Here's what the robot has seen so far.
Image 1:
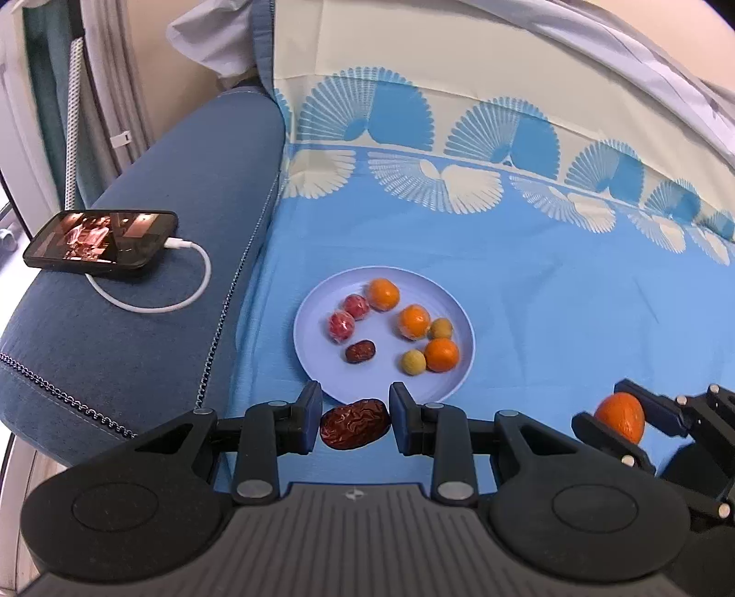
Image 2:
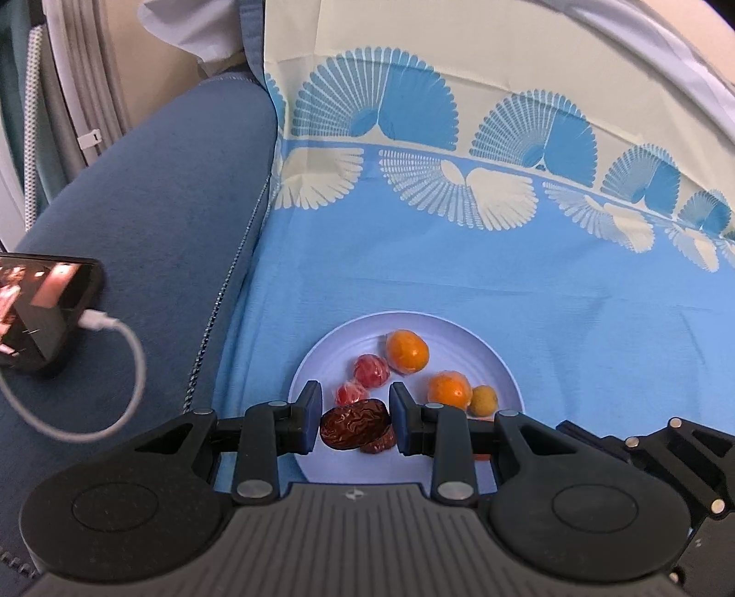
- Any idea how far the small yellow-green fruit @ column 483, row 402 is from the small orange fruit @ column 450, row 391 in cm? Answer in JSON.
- {"answer_cm": 3.5}
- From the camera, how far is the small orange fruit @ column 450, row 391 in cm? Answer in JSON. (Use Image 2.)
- {"answer_cm": 26.1}
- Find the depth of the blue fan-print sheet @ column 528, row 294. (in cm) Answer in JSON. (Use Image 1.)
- {"answer_cm": 45.0}
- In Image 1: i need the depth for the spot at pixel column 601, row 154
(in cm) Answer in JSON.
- {"answer_cm": 59.3}
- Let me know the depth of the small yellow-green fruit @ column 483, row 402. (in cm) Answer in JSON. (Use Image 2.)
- {"answer_cm": 26.8}
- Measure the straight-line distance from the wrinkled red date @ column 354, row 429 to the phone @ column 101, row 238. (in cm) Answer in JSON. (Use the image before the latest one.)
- {"answer_cm": 26.6}
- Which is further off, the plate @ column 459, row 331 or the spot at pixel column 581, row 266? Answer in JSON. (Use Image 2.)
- {"answer": "spot at pixel column 581, row 266"}
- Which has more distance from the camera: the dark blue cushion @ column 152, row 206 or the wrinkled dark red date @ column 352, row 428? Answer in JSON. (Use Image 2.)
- {"answer": "dark blue cushion"}
